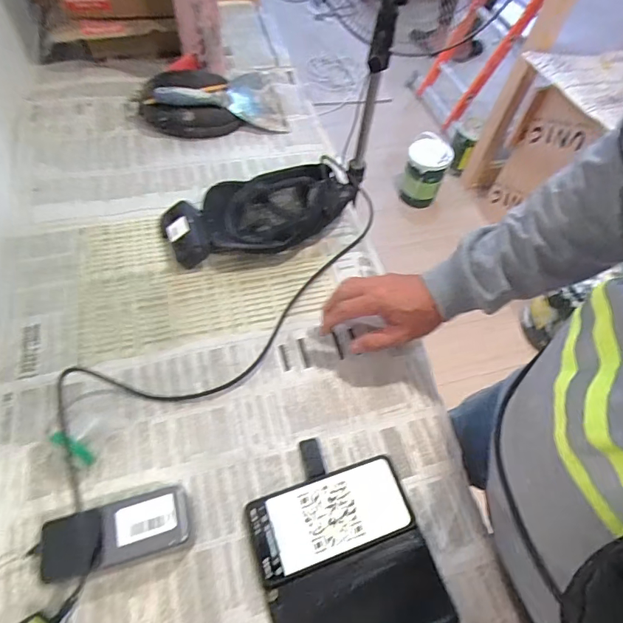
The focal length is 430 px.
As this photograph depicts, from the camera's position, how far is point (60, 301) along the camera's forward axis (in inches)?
22.49

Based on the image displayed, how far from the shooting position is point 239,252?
2.062 feet

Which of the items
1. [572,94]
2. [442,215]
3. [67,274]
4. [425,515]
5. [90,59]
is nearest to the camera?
[425,515]

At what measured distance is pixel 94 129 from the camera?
0.752m

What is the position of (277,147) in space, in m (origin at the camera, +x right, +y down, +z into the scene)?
(-0.062, -0.296, 0.776)

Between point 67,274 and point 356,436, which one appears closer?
point 356,436

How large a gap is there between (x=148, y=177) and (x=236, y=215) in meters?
0.181

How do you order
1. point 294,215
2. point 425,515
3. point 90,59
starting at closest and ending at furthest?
point 425,515 < point 294,215 < point 90,59

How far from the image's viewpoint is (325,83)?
2.174 metres

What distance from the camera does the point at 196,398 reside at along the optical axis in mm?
510

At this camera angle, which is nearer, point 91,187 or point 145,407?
point 145,407

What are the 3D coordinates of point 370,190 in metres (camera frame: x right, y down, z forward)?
(0.251, -0.516, 1.829)

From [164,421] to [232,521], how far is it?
0.138 meters

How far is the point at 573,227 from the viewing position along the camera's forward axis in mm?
407

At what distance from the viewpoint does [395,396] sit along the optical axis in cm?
53.1

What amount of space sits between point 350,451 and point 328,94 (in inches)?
82.53

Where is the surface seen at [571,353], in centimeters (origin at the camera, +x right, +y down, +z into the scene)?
(19.9, 3.2, 32.8)

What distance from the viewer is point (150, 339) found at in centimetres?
55.5

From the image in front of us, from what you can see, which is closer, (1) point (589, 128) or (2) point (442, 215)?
(1) point (589, 128)

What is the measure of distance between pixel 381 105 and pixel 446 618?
7.767 ft

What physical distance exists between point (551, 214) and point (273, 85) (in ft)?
2.067

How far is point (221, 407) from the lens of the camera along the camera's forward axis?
20.10 inches

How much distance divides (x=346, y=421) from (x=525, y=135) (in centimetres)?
152.9
